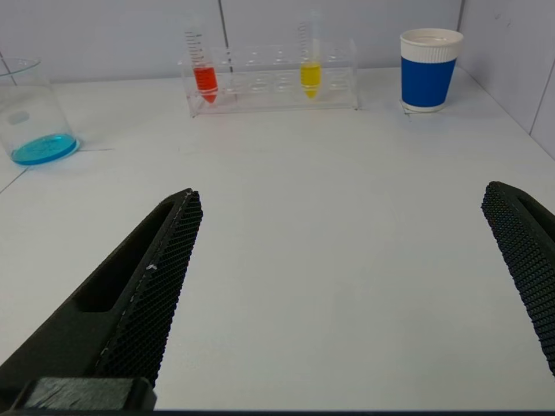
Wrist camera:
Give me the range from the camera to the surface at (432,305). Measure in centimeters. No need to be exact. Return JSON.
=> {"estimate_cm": 25}
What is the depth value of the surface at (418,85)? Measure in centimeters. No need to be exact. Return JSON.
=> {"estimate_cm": 47}
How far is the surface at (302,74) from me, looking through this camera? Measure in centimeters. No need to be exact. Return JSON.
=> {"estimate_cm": 51}
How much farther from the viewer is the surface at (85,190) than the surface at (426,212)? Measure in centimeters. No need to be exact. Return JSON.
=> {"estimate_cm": 9}
